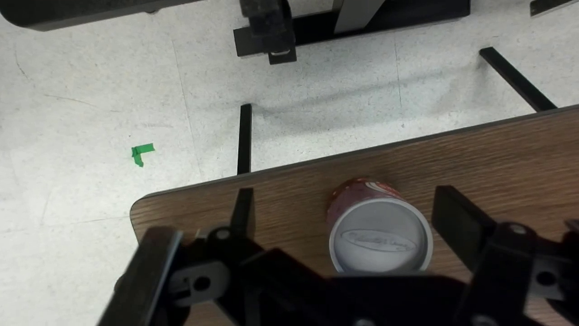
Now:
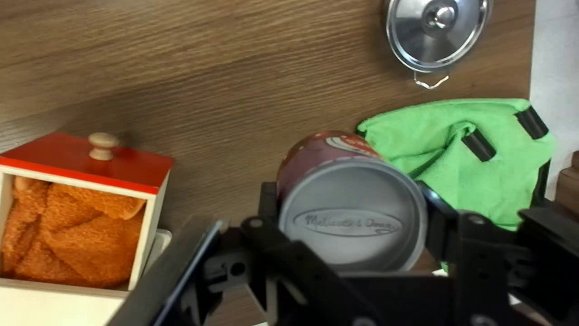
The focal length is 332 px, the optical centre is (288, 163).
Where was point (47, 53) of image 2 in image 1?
[310, 234]
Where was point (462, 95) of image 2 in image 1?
out of view
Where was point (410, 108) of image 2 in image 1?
out of view
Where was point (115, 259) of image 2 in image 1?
out of view
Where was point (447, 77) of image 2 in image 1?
out of view
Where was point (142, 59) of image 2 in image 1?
hidden
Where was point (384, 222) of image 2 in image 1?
moved
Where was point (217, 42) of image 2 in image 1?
hidden
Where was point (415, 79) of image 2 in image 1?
out of view
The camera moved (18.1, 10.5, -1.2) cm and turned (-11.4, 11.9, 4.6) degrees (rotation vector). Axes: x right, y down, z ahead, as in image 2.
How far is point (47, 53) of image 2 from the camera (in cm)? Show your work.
In image 1: (310, 234)
Lens distortion: small
Corrected for the turn = (310, 234) rotated by (11.4, -11.9, -4.6) degrees = (244, 168)
Disparity in x = 244 − 47 = 197 px
Pixels from centre = 244 − 288 = -44 px
Depth = (focal length × move right − pixels from centre × move ahead) / disparity = (332 × 18.1 − (-44) × (-1.2)) / 197 = (6009.2 − 52.8) / 197 = 5956.4 / 197 = 30.2 cm
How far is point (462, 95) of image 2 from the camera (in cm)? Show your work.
In image 1: out of view, so can't triangulate
Depth by eye ≈ 37.4 cm
